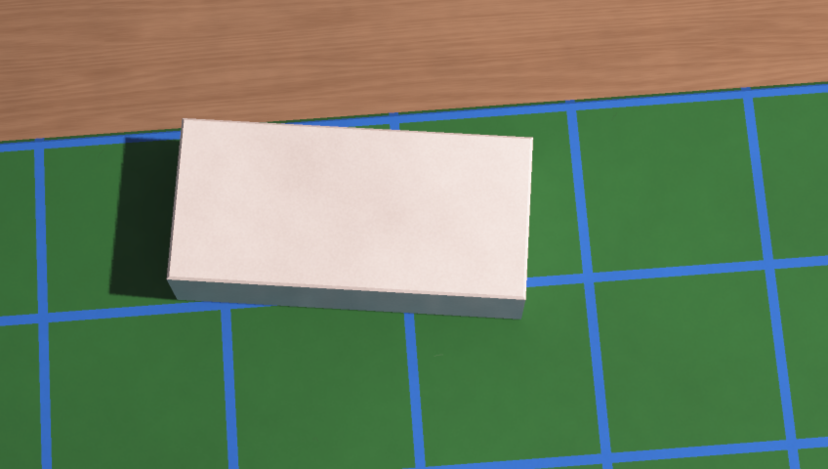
[request] closer one? the box at pixel column 351, row 218 / the surface at column 4, row 42
A. the box at pixel column 351, row 218
B. the surface at column 4, row 42
[reply] A
[request] Tell me if the surface at column 446, row 226 is nearer to the camera than 40 cm.
A. Yes
B. No
[reply] B
[request] how far the box at pixel column 351, row 218 from the surface at column 501, row 214
A. 2.3 cm
B. 4.5 cm
C. 6.4 cm
D. 3.2 cm
[reply] B
[request] Find out if the surface at column 378, row 191 is farther than 90 cm from the camera
A. Yes
B. No
[reply] B
[request] What's farther from the viewpoint: the surface at column 501, row 214 or the surface at column 417, row 97?
A. the surface at column 501, row 214
B. the surface at column 417, row 97
[reply] B
[request] How far does the surface at column 556, row 55 lie from the point of view of this shot?
A. 151.9 cm
B. 31.5 cm
C. 69.2 cm
D. 333.5 cm
[reply] A
